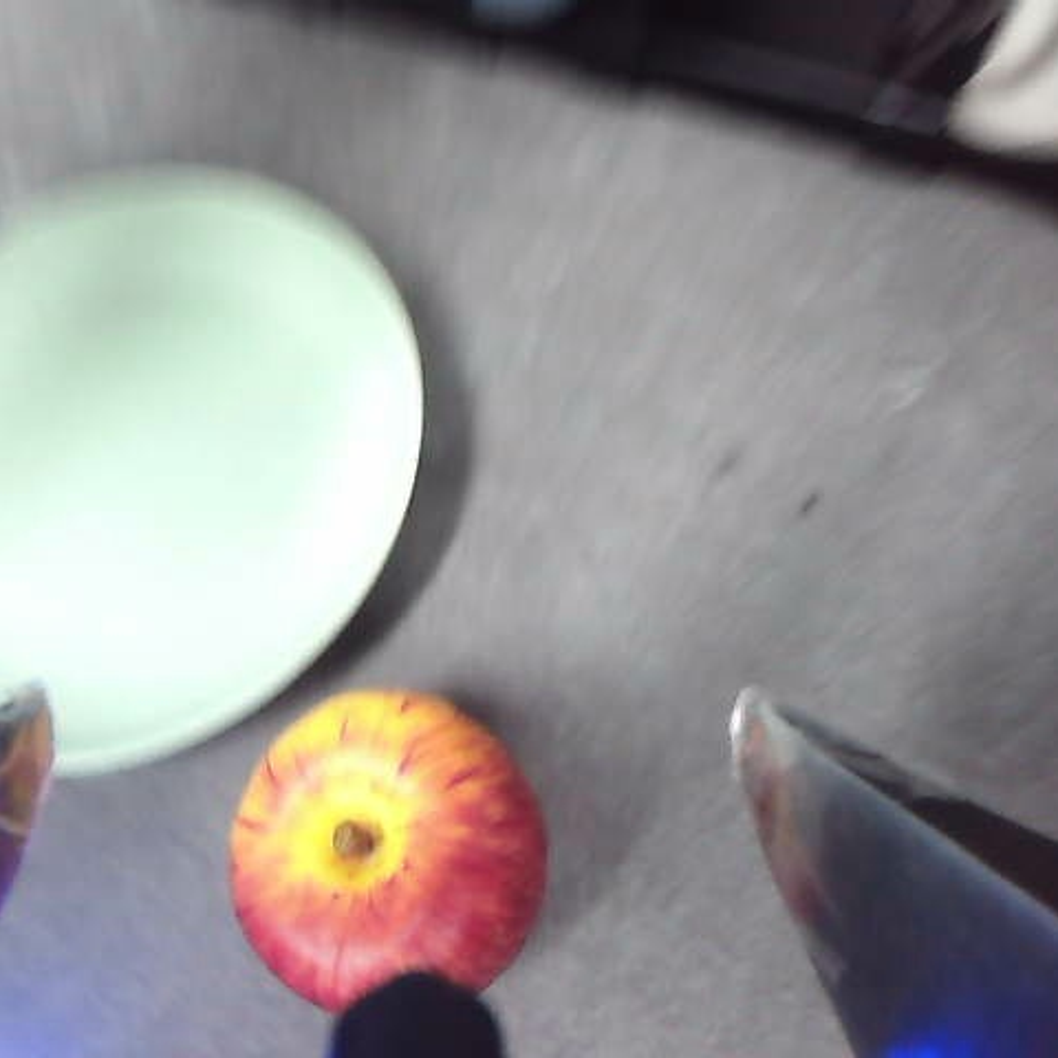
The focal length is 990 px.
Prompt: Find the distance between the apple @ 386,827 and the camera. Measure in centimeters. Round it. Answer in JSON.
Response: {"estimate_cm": 20}

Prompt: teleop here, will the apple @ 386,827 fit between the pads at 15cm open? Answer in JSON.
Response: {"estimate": true}

